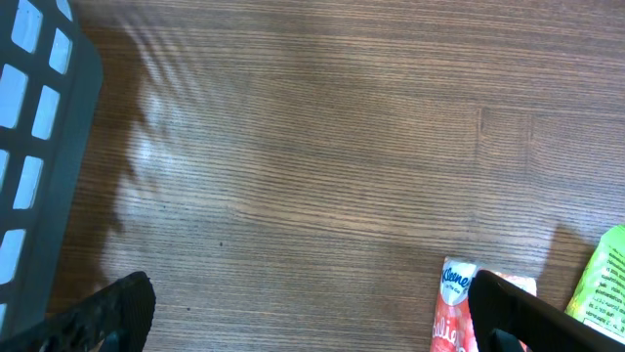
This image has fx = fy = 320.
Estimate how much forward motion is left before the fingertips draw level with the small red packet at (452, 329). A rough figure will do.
Roughly 2 inches.
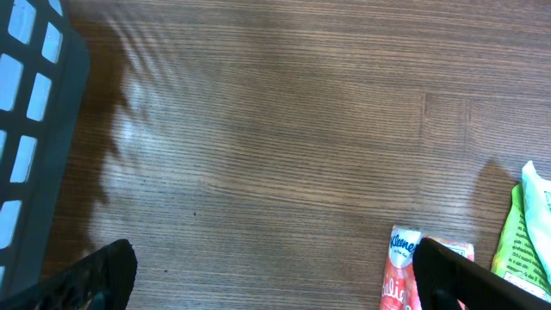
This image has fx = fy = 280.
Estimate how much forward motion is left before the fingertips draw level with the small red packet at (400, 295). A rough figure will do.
Roughly 2 inches.
